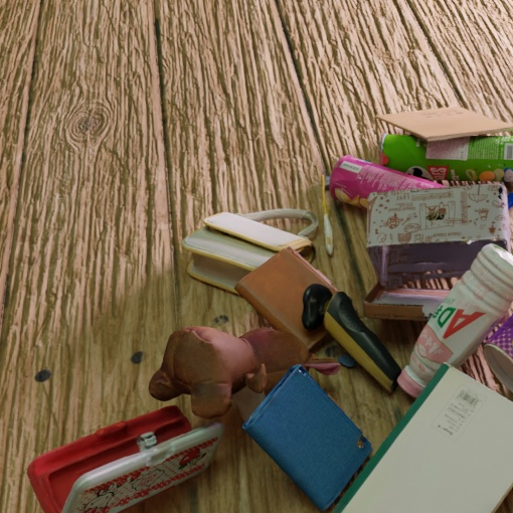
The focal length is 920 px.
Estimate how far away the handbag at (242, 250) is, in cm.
131.5
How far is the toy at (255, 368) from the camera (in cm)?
107.3
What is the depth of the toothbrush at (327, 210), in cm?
136.7
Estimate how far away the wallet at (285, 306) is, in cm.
120.3
